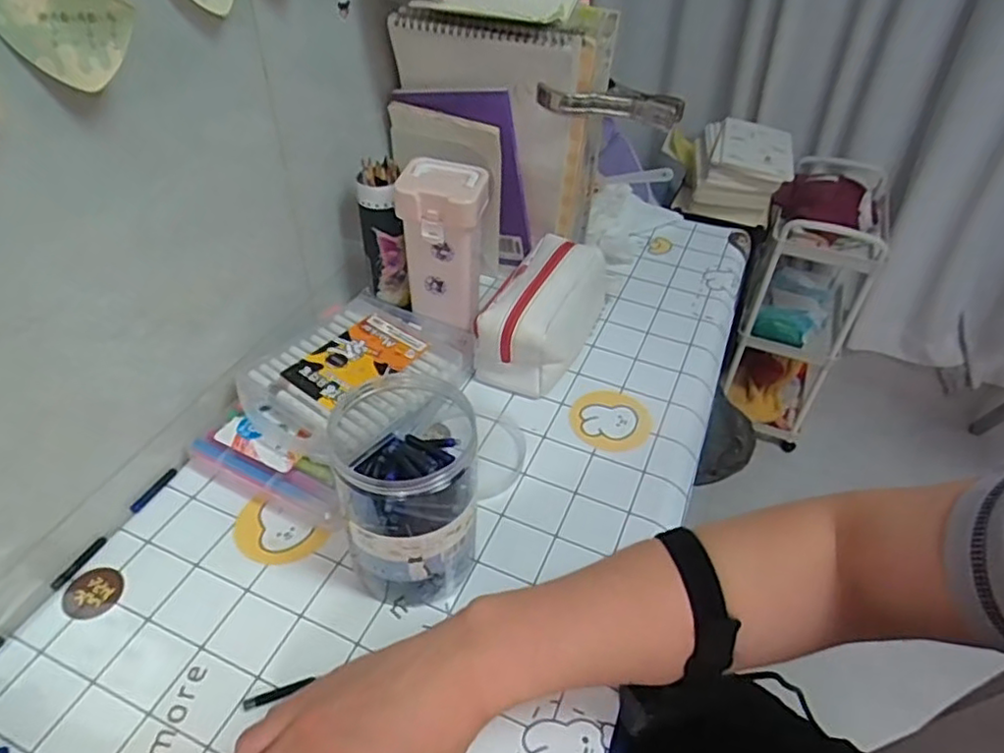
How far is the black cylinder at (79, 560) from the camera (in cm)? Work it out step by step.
Endpoints: (52, 589), (106, 537)
True span ≈ 5.8 cm
Span in pixels = sqrt((106 - 52)^2 + (589 - 537)^2) = 75 px
Focal length ≈ 650 px
Depth = focal length * true span / span in pixels = 650 * 5.8 / 75 = 50.3 cm
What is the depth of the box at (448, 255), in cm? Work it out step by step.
Endpoints: (445, 160), (429, 318)
True span ≈ 16.3 cm
Span in pixels = sqrt((445 - 429)^2 + (318 - 160)^2) = 159 px
Depth = focal length * true span / span in pixels = 650 * 16.3 / 159 = 66.6 cm
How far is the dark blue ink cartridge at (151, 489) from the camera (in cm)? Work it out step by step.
Endpoints: (131, 512), (176, 468)
True span ≈ 5.3 cm
Span in pixels = sqrt((176 - 131)^2 + (512 - 468)^2) = 63 px
Depth = focal length * true span / span in pixels = 650 * 5.3 / 63 = 54.7 cm
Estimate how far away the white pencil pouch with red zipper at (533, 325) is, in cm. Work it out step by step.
Endpoints: (597, 248), (489, 384)
True span ≈ 18.5 cm
Span in pixels = sqrt((597 - 489)^2 + (384 - 248)^2) = 174 px
Depth = focal length * true span / span in pixels = 650 * 18.5 / 174 = 69.1 cm
